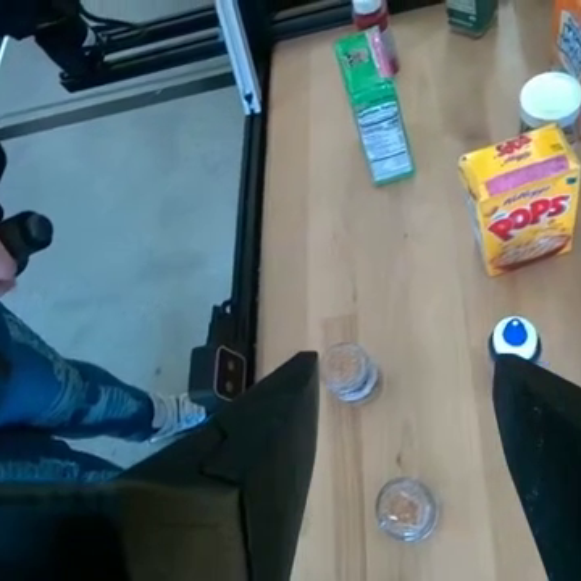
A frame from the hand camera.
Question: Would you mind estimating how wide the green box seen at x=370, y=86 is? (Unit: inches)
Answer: approximately 1.4 in

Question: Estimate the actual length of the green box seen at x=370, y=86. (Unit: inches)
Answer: approximately 5.2 in

